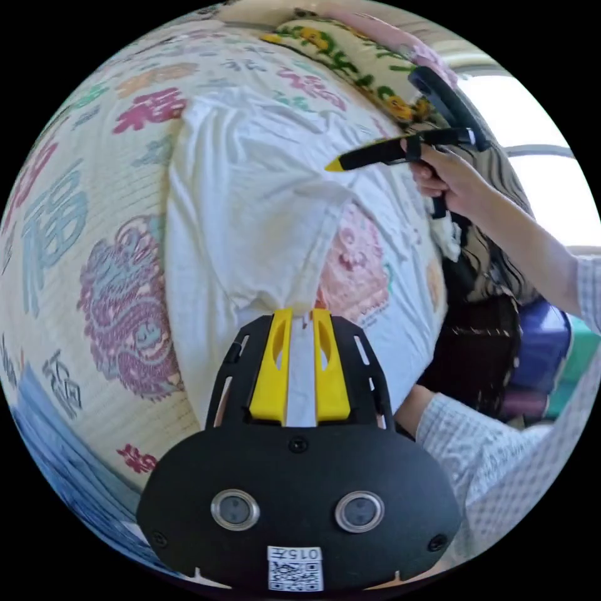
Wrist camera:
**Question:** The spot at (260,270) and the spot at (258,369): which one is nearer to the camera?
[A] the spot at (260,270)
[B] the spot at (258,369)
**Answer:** B

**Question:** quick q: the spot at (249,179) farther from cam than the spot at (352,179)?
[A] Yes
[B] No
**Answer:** B

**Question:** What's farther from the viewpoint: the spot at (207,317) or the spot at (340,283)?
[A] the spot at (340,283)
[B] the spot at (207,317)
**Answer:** A

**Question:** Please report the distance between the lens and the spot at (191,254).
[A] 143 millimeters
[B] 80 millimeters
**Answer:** A

